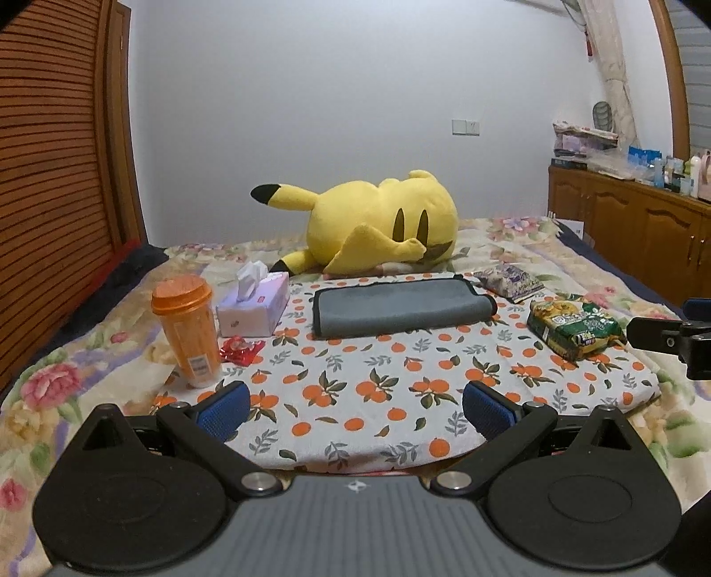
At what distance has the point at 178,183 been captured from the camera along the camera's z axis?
1662 millimetres

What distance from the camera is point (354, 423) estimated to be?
34.1cm

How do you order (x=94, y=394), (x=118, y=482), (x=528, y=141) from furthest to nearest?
(x=528, y=141) → (x=94, y=394) → (x=118, y=482)

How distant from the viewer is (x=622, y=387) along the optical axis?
1.093 feet

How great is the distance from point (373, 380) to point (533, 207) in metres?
1.985

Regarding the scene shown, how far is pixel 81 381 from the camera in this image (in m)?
0.372

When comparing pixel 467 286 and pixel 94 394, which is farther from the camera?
pixel 467 286

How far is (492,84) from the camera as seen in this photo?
5.001 feet

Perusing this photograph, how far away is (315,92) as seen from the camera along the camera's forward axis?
152.1cm

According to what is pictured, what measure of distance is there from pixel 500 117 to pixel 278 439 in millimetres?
2045

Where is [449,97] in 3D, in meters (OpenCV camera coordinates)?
(0.518, -1.204, 1.565)

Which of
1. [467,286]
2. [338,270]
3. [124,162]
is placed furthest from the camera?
[124,162]

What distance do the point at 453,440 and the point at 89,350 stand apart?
0.608 meters

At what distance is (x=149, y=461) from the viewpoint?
0.188ft

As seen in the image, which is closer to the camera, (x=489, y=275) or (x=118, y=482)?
(x=118, y=482)

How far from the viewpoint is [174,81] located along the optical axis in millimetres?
1377

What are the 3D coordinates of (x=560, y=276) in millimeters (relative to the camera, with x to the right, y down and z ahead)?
(506, -78, 717)

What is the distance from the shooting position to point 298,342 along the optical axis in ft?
1.644

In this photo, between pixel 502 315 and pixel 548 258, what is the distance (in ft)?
1.543

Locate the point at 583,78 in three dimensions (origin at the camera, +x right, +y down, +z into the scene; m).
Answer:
(1.533, -1.565, 1.443)

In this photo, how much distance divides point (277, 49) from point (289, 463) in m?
1.959

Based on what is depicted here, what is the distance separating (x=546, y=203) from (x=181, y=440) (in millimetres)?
2316

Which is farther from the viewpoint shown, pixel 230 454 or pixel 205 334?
pixel 205 334
